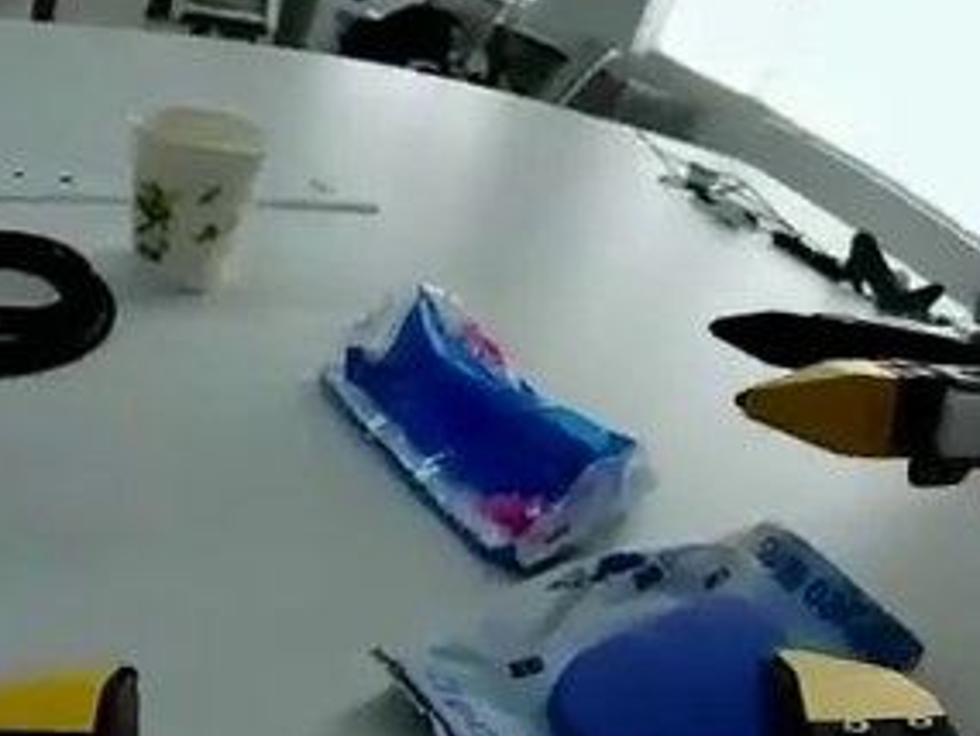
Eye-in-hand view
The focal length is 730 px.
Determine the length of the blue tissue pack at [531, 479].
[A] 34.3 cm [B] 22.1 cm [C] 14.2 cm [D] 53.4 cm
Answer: [C] 14.2 cm
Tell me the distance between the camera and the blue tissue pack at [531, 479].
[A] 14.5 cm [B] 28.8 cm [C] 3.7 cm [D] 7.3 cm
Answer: [B] 28.8 cm
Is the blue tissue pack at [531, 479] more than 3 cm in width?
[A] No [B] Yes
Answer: [B] Yes
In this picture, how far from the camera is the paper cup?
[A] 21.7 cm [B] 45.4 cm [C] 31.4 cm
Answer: [C] 31.4 cm
